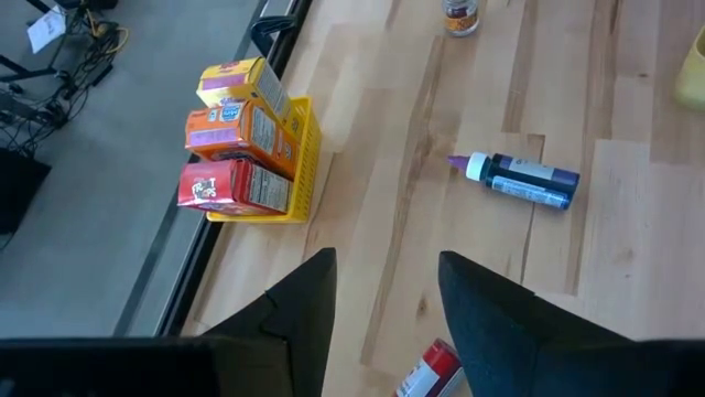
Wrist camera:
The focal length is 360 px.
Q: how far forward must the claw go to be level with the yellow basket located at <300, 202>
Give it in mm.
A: 274
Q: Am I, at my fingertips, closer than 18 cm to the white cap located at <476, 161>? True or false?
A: False.
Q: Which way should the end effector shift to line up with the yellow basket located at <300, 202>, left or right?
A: left
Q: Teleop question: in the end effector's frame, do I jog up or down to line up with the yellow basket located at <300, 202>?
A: down
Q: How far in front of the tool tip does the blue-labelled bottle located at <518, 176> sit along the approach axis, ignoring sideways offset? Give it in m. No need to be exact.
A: 0.22
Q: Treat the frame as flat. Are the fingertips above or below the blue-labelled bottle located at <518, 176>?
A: Below.
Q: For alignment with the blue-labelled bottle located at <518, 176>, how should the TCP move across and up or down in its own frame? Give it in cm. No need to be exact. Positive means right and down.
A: (14, 3)
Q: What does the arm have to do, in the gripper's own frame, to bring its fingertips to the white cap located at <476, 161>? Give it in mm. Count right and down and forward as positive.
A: (107, 27, 245)
